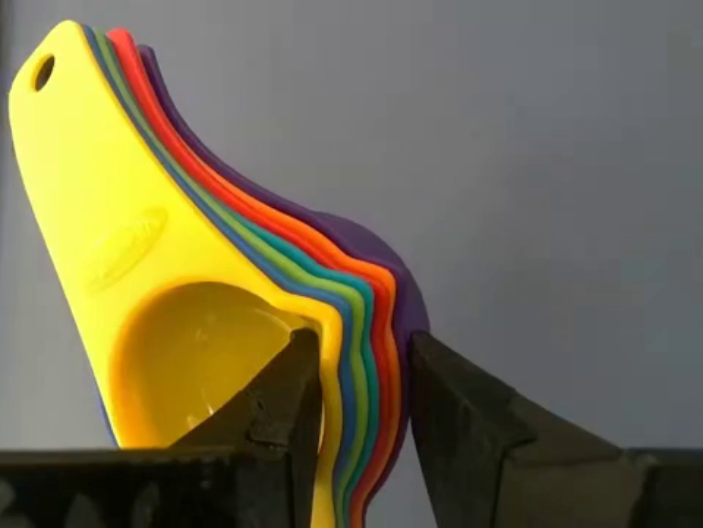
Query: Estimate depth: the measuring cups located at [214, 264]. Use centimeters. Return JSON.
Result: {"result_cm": 9.4}
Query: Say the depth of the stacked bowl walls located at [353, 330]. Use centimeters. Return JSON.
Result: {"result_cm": 8.8}
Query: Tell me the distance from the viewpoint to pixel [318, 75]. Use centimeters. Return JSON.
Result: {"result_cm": 22.7}
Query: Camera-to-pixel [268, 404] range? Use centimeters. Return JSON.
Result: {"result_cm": 6.9}
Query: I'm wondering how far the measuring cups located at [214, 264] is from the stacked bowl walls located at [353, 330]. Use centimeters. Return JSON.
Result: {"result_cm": 3.1}
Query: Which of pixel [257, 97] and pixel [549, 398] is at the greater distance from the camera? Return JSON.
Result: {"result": "pixel [257, 97]"}
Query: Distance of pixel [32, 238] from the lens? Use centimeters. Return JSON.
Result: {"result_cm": 28.9}
